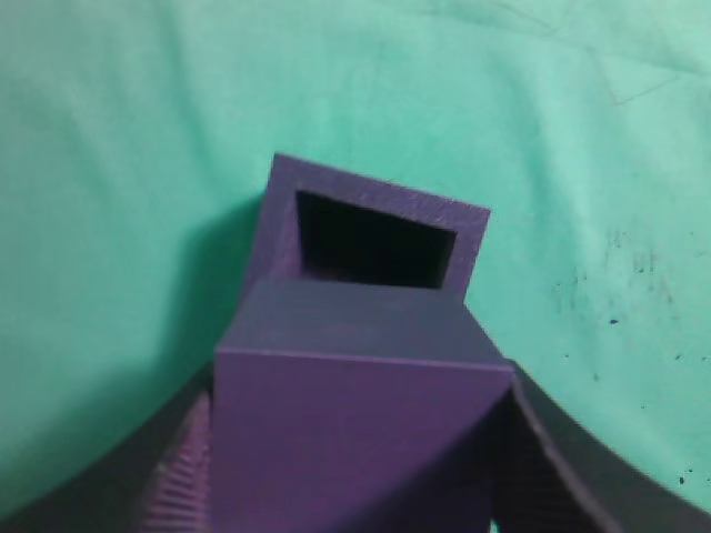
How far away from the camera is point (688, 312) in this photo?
0.261 m

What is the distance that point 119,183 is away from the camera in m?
0.289

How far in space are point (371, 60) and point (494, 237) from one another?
0.106 meters

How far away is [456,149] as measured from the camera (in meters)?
0.266

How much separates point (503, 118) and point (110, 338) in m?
0.235

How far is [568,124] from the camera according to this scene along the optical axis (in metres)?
0.260

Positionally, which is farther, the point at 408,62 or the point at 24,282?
the point at 24,282

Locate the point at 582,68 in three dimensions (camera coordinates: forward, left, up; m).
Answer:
(0.258, -0.106, 0.084)

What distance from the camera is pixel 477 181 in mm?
266

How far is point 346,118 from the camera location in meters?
0.272

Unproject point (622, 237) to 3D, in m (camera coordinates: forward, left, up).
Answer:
(0.260, -0.125, 0.004)

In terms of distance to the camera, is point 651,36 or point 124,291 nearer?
point 651,36

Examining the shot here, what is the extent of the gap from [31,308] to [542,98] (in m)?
0.289

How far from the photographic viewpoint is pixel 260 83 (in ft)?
0.905

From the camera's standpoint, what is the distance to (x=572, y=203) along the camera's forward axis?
0.858ft

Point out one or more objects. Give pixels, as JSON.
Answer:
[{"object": "cube groove", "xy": [377, 238]}]

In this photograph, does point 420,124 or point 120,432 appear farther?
point 120,432

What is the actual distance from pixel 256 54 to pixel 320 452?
8.88 inches
